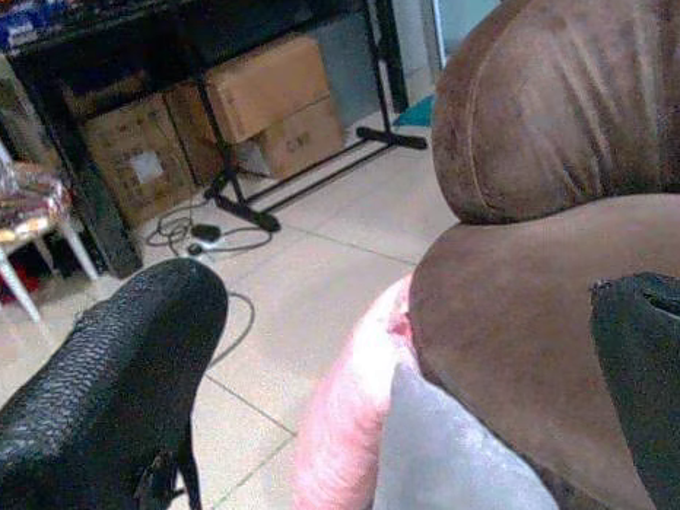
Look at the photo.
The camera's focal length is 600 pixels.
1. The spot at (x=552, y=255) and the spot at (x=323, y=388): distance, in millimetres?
429 mm.
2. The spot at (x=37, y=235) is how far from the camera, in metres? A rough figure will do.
1.67 m.
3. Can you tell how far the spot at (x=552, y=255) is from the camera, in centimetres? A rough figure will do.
74 cm.
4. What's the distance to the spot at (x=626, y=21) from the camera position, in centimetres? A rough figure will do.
80 cm.
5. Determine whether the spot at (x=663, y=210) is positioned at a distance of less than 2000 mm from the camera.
Yes.
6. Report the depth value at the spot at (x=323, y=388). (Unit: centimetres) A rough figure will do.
96 cm.
